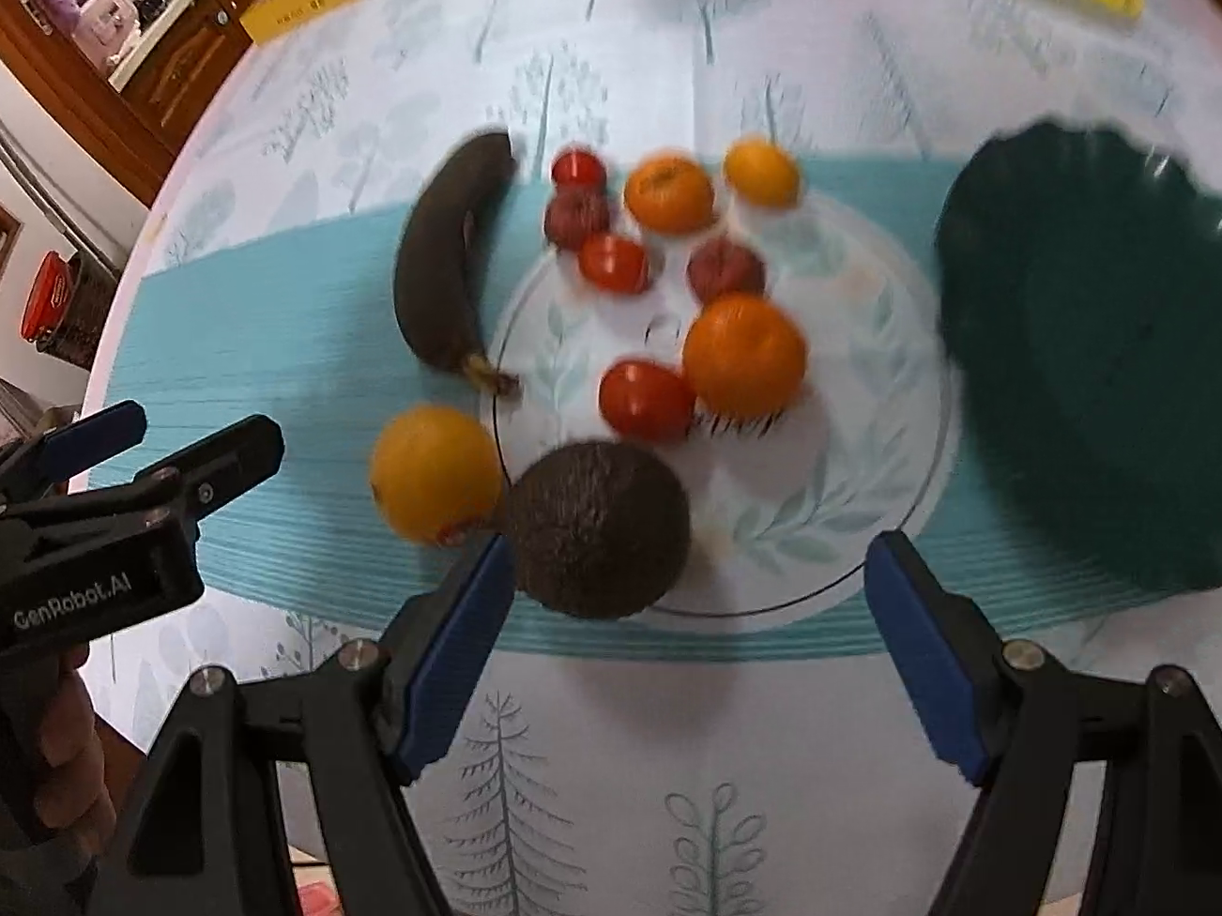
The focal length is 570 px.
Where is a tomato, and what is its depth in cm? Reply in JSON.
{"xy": [646, 398], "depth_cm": 20.6}
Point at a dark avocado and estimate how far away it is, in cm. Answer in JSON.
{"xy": [598, 527], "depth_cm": 15.8}
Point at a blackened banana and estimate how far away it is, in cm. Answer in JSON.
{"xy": [448, 251], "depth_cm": 24.2}
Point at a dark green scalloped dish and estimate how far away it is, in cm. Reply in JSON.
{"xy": [1119, 350], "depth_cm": 20.8}
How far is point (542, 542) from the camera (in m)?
0.161
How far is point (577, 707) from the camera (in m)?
0.191
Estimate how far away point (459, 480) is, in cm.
18.9
